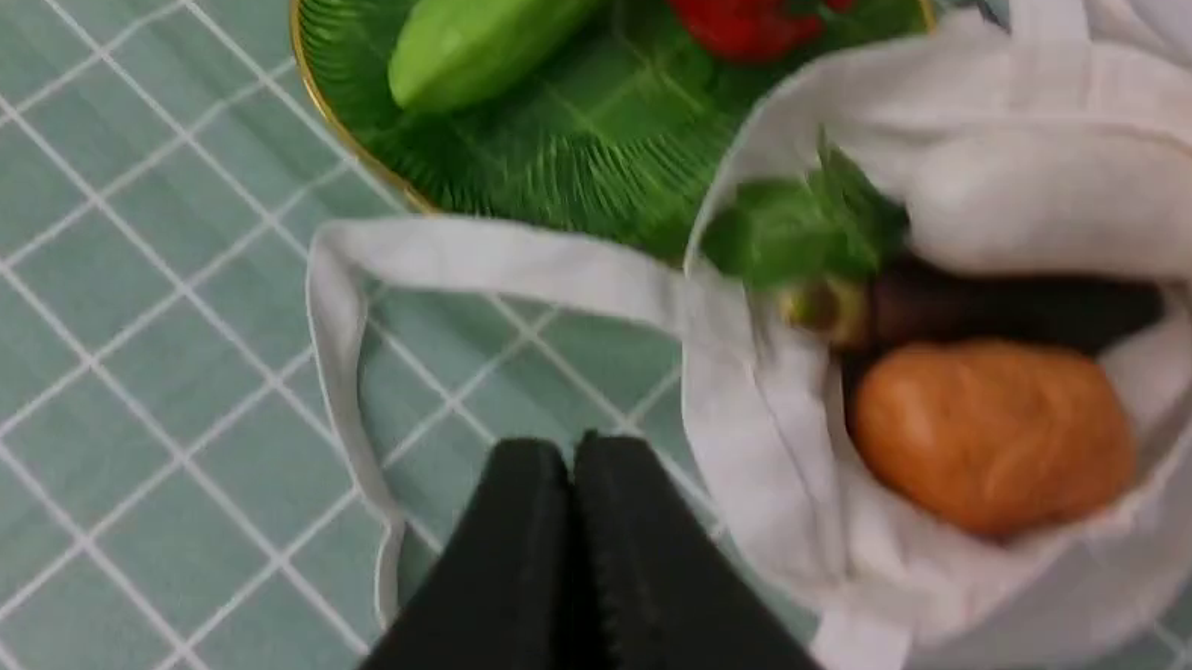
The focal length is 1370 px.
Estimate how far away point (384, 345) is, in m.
0.484
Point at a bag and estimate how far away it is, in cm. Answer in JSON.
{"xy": [941, 602], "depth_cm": 40.1}
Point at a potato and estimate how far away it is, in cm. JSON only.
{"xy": [988, 418], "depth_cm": 43.3}
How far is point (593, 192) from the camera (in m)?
0.518
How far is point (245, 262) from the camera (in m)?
0.494
